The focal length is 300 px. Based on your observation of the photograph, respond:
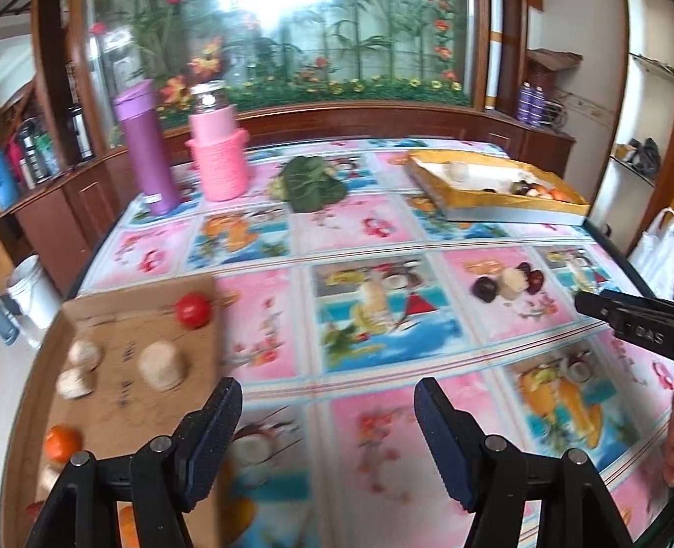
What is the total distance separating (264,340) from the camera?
9.85 inches

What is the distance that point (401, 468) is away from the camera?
0.545 feet

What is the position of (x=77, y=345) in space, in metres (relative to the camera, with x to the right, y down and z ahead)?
(-0.242, 0.061, 0.201)

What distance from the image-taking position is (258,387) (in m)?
0.216

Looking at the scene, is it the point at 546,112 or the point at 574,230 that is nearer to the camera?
the point at 574,230

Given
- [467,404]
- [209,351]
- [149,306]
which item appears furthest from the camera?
[149,306]

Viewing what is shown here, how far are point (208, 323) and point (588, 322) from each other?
40.2 cm

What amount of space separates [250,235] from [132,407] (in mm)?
246

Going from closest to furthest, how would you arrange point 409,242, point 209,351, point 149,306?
point 209,351, point 149,306, point 409,242

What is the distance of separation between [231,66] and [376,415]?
4.547 feet

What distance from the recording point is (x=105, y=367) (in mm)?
215

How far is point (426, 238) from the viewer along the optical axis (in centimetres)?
35.5

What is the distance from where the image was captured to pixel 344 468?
0.550ft

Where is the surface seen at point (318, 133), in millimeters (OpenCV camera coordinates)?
(-74, -613, 1220)

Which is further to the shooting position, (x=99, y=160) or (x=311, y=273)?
(x=99, y=160)

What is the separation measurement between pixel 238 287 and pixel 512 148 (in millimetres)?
1531

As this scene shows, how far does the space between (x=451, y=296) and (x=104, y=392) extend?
1.117 feet

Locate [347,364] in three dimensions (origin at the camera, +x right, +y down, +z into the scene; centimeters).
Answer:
(0.9, 7.1, 23.0)

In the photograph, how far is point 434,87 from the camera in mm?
1211

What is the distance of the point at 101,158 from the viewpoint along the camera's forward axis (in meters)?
1.020

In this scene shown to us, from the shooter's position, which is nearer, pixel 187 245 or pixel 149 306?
pixel 149 306

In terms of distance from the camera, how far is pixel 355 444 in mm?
181

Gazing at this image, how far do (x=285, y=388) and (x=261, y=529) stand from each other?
0.353 ft
